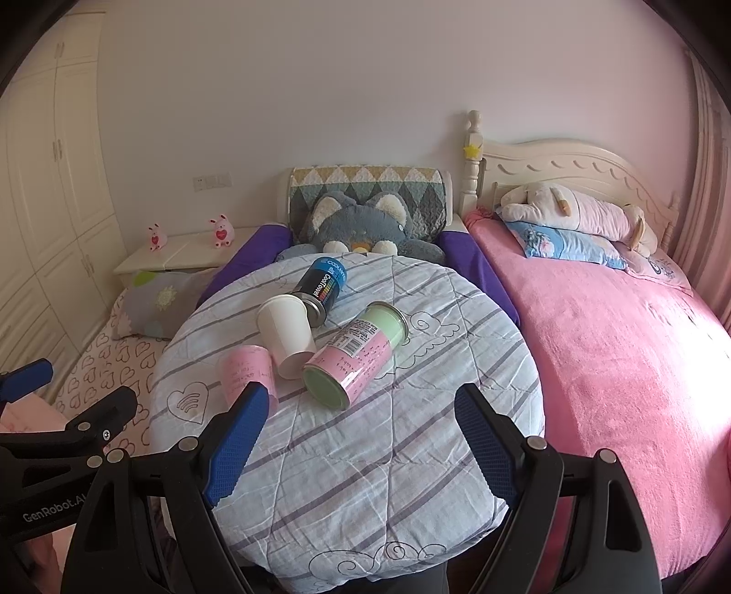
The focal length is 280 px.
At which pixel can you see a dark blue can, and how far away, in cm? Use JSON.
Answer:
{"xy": [321, 285], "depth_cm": 40.6}

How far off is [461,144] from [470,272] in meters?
0.71

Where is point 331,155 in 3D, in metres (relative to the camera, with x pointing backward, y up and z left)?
(-1.169, 0.740, 0.132)

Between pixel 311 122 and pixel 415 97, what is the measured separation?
19.12 inches

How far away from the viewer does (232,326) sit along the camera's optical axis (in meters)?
0.42

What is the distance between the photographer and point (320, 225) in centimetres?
104.7

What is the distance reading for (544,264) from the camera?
87.3 cm

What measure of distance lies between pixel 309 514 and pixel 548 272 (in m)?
1.00

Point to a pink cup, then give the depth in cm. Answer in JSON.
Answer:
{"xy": [247, 369], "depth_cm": 27.8}

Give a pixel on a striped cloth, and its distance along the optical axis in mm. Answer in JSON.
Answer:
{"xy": [388, 457], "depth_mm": 256}

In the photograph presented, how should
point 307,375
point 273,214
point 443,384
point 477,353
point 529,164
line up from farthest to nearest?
point 273,214
point 529,164
point 477,353
point 443,384
point 307,375

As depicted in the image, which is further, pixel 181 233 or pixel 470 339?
pixel 181 233

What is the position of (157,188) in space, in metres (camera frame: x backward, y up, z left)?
(-1.268, 0.766, 1.235)

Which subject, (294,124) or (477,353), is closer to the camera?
(477,353)

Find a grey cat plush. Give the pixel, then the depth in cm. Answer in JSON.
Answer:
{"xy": [356, 223], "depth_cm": 100.5}

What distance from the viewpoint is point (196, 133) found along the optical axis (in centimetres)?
108.0

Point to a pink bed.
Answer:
[617,342]

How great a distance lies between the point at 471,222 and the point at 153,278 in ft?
4.96

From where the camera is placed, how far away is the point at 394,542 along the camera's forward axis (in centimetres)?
18.7

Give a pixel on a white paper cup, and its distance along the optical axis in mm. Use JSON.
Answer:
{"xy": [288, 331], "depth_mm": 328}

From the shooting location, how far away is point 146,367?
0.87 metres

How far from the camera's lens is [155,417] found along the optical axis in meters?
0.28

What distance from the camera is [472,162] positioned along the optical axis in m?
1.07
